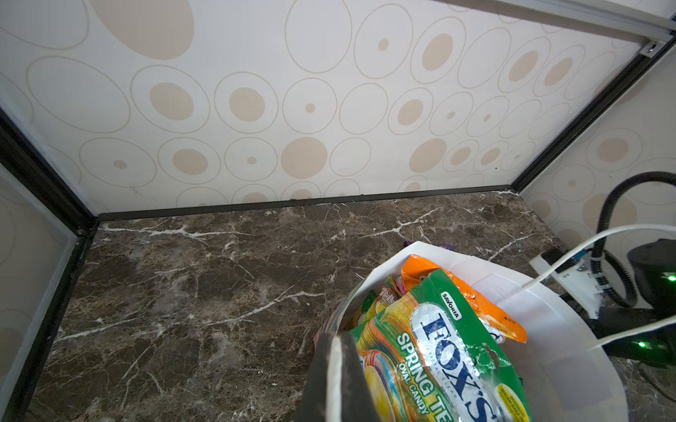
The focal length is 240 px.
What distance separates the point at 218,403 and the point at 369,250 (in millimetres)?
353

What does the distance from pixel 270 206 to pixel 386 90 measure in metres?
0.338

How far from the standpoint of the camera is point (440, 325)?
0.200 metres

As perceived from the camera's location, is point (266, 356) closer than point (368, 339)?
No

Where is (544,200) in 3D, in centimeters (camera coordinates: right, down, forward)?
(68.5, -3.4, 77.0)

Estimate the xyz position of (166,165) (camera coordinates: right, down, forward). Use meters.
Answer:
(-0.319, -0.081, 0.446)

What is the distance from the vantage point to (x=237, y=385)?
1.113 feet

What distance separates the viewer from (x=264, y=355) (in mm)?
368

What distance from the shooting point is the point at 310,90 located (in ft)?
1.377

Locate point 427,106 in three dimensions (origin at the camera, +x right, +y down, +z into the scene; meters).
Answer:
(0.202, -0.214, 0.514)

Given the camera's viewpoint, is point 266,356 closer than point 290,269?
Yes

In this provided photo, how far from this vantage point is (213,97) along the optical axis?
384mm

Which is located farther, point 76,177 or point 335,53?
point 76,177

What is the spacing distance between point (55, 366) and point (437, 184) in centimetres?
85.1

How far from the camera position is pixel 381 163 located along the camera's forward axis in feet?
1.980

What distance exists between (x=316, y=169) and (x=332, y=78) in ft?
0.641

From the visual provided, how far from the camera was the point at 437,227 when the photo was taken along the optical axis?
61.2 cm

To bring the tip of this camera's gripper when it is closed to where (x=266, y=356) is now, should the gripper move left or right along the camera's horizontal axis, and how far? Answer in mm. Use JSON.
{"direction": "left", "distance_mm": 105}

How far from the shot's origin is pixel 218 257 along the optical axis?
449 mm

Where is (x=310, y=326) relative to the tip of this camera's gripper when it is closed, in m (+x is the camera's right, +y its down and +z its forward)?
(-0.041, 0.135, 0.312)

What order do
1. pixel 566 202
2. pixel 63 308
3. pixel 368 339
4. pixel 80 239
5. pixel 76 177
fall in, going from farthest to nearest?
1. pixel 566 202
2. pixel 80 239
3. pixel 76 177
4. pixel 63 308
5. pixel 368 339

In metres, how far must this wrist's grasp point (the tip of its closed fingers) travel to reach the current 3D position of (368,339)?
0.142

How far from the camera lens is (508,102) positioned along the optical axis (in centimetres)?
56.4

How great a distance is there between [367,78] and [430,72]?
0.129 m

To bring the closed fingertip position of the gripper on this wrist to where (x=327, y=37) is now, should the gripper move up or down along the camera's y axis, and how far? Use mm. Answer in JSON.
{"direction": "up", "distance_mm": 304}

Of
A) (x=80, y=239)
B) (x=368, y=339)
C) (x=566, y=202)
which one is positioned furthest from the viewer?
(x=566, y=202)

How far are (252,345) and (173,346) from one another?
0.376 feet
